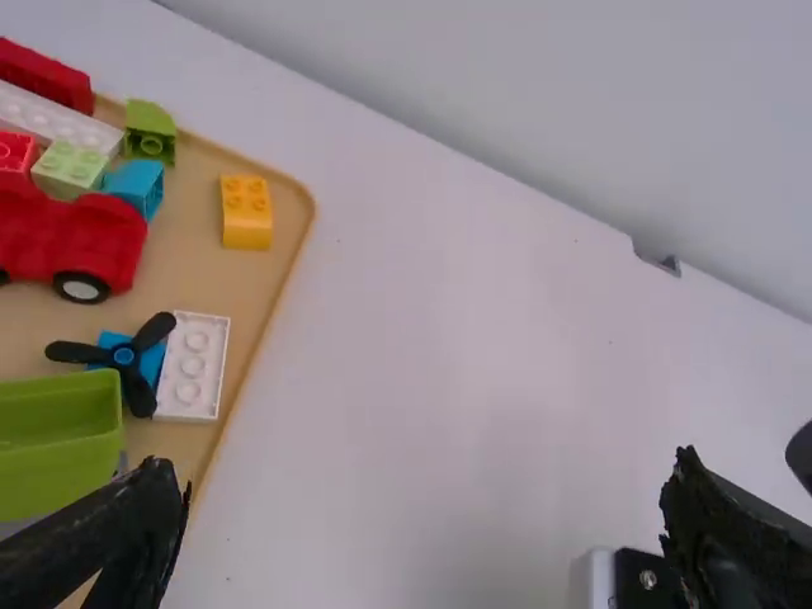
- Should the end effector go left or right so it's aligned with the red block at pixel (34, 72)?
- The red block at pixel (34, 72)? left.
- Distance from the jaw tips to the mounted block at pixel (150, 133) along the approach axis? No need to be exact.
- It's 28 cm.
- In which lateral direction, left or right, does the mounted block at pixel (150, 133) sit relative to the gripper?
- Left for the mounted block at pixel (150, 133).
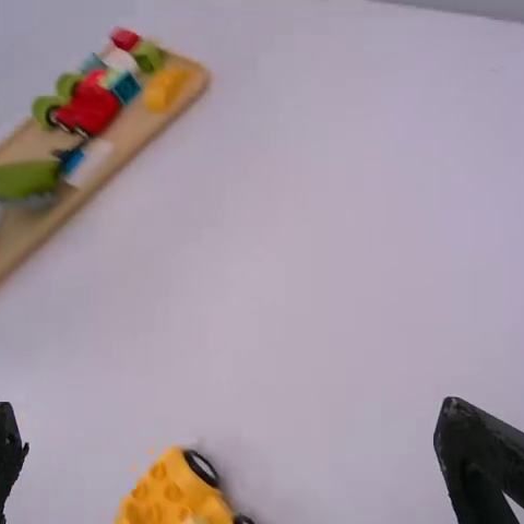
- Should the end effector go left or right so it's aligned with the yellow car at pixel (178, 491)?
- The yellow car at pixel (178, 491)? left.
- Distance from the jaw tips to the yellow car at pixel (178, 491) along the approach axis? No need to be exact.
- It's 9 cm.
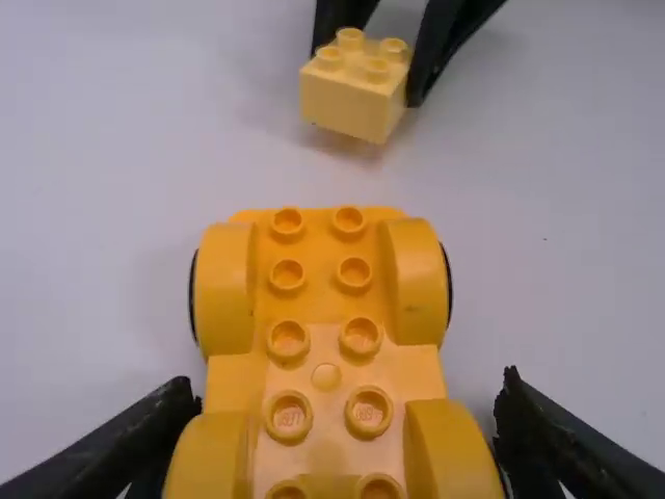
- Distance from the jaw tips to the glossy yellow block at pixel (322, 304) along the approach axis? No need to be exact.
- It's 1 cm.
